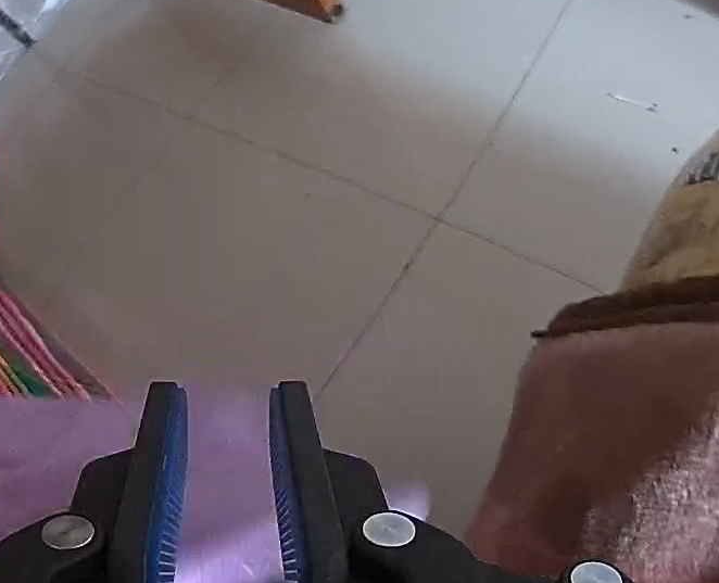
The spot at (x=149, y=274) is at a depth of 111.6 cm.
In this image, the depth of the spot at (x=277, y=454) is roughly 10.3 cm.
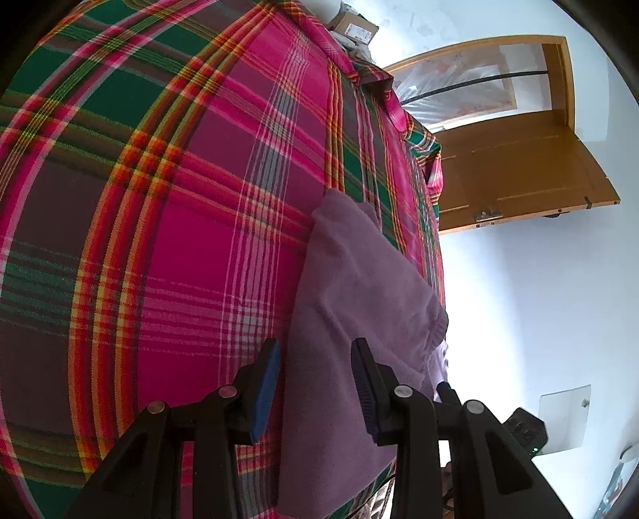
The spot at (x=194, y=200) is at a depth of 10.3 cm.
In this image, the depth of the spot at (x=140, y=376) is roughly 7.4 cm.
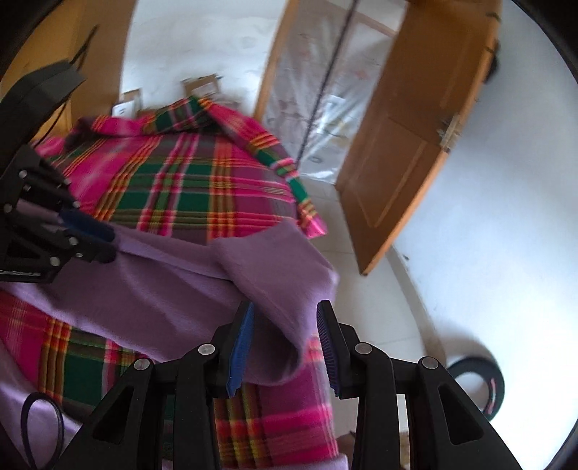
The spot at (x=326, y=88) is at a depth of 136.5 cm.
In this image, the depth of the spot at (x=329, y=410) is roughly 12.3 cm.
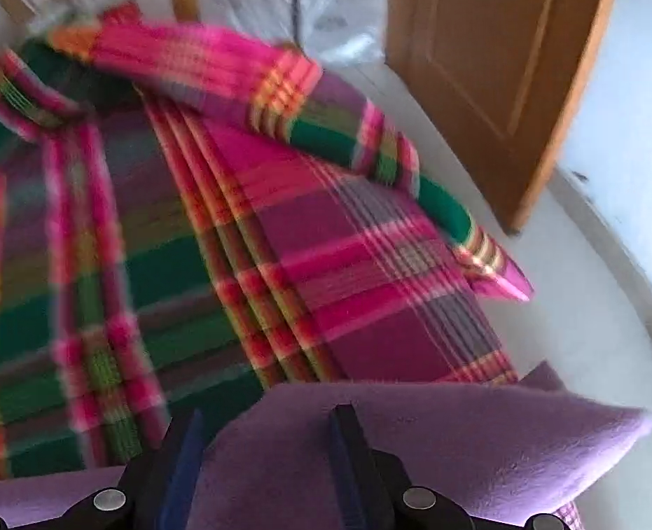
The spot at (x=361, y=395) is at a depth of 13.3 cm.
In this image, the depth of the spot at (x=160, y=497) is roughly 7.3 cm.
